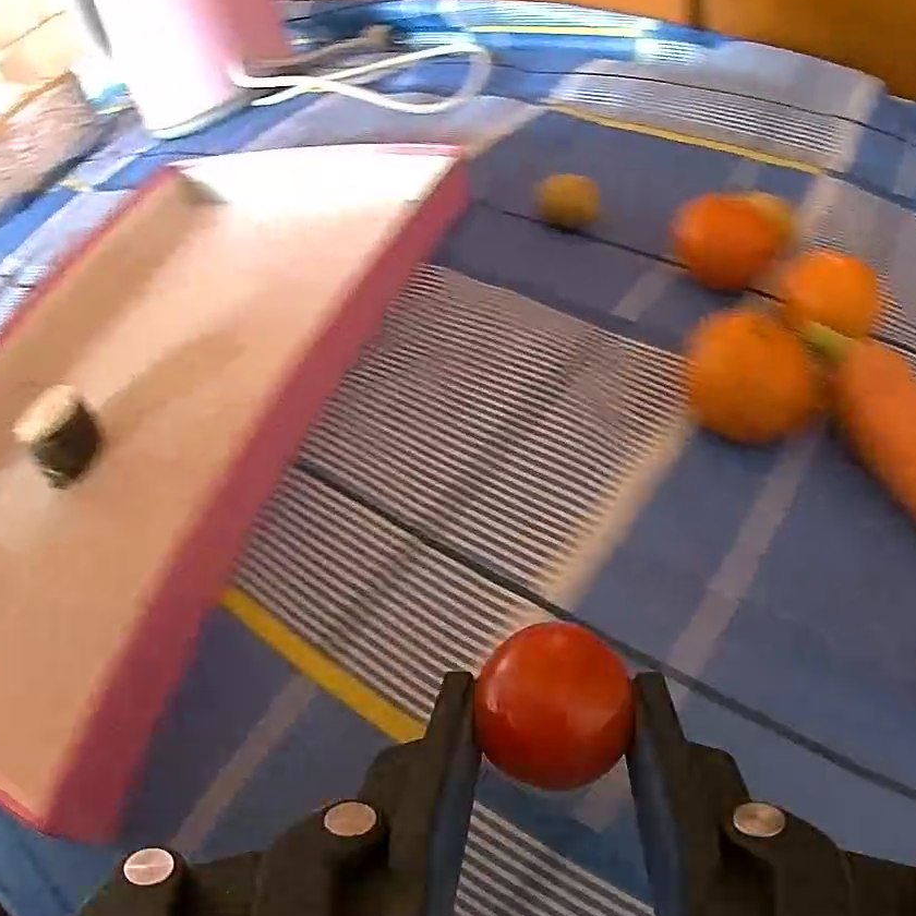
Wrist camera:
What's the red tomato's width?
About 2.7 cm

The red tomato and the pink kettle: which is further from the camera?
The pink kettle

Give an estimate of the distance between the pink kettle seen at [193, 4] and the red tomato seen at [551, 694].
About 55.4 cm

